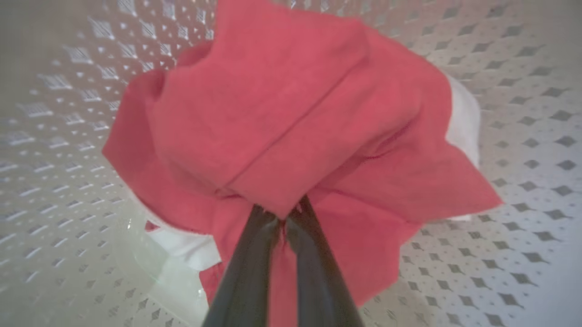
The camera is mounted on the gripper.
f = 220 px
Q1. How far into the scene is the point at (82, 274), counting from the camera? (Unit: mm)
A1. 137 millimetres.

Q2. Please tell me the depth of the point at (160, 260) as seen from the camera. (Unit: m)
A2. 0.182 metres.

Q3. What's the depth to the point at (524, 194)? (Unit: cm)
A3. 11.9 centimetres.

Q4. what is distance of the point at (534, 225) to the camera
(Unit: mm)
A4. 114 millimetres.

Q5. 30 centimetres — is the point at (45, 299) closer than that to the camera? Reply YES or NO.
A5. YES.

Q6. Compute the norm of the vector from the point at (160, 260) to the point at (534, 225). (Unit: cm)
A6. 25.4 centimetres.

